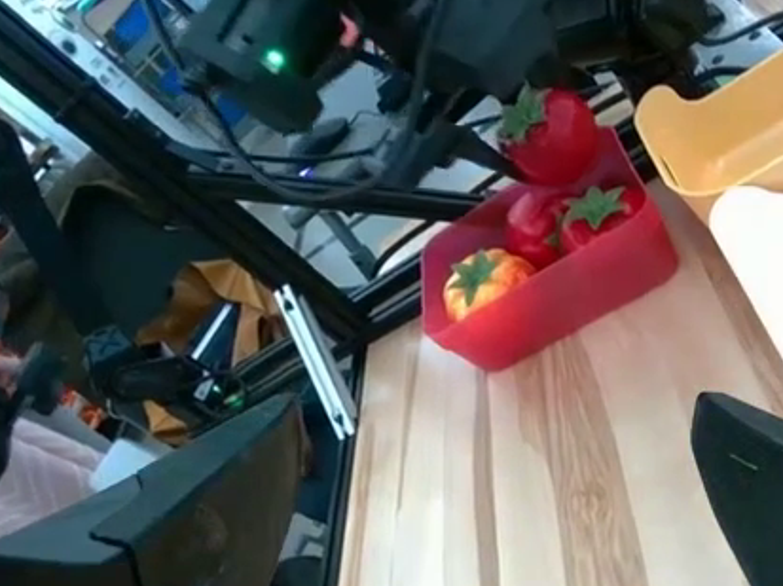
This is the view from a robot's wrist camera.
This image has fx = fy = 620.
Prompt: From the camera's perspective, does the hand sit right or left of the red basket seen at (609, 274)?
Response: left

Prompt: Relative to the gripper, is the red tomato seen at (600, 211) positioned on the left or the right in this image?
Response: right

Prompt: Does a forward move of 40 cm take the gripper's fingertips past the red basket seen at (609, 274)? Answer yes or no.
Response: yes

